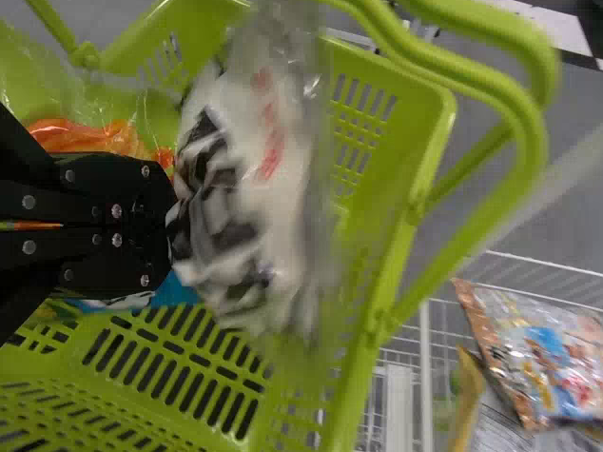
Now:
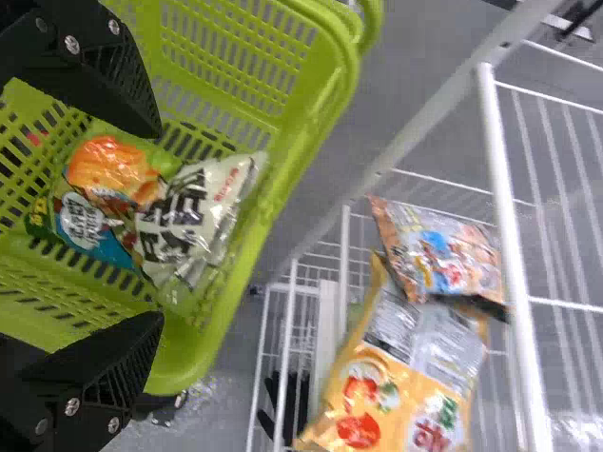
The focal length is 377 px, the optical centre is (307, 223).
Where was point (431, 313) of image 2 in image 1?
[551, 440]
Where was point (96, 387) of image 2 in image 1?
on the gripper
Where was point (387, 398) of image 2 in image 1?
out of view
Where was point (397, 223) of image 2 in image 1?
[491, 314]
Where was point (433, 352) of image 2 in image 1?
out of view
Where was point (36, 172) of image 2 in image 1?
hidden
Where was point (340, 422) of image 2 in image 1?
out of view
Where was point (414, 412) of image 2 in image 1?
out of view
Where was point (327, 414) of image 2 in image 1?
out of view
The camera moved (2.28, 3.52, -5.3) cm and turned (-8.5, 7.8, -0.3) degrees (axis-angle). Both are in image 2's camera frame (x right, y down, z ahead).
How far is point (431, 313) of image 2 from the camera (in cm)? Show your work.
Same point in image 1: (551, 440)
Lens distortion: small
Corrected for the turn = (551, 440) rotated by (8.5, -7.8, 0.3) degrees = (470, 360)
Parallax in y = 360 - 313 = 47 px
Pixels from centre = 360 - 223 = 137 px
Depth = (focal length * move down - pixels from centre * move ahead) / parallax = (377 * 3.52 - 137 * (-5.3)) / 47 = (1327.04 - (-726.1)) / 47 = 2053.14 / 47 = 43.7 cm
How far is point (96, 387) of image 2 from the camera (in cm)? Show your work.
Same point in image 1: it moves with the camera, so can't triangulate
Estimated depth ≈ 11.3 cm
